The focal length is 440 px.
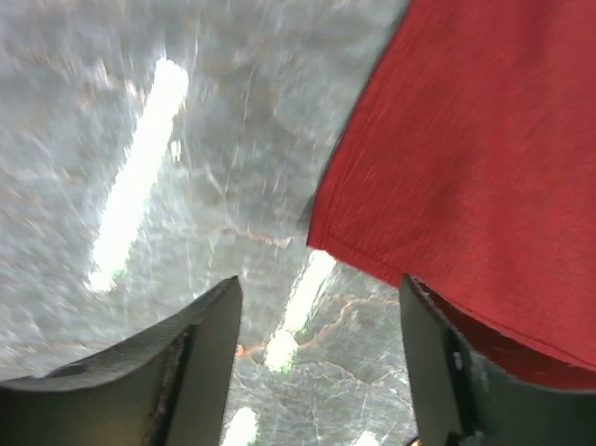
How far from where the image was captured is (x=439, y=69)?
8.03 inches

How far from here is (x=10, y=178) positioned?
0.193m

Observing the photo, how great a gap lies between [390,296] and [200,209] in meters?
0.112

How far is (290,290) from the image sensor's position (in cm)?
23.0

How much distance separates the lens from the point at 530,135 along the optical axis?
0.732ft

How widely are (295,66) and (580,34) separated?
0.145 metres

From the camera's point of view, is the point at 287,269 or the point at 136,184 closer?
the point at 136,184

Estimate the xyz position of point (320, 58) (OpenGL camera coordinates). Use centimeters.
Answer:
(1.0, 7.4, -19.7)

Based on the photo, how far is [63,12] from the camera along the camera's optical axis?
0.583 feet

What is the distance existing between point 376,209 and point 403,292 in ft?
0.290

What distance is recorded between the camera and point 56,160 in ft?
0.636

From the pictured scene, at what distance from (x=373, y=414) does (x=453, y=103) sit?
0.615ft

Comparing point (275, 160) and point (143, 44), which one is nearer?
point (143, 44)

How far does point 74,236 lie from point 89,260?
1.3cm

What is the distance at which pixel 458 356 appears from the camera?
0.272 feet

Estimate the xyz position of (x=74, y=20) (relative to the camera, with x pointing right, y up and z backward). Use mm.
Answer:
(-88, 80, -179)

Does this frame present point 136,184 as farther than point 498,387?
Yes

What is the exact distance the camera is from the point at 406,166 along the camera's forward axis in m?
0.217

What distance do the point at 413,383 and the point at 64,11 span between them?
0.615 feet

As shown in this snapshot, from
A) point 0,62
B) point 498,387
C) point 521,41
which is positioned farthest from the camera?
point 521,41

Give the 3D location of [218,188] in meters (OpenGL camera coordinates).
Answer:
(-0.037, 0.016, -0.208)

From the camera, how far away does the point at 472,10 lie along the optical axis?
0.653 feet

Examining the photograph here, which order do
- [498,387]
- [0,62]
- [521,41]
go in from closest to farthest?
1. [498,387]
2. [0,62]
3. [521,41]
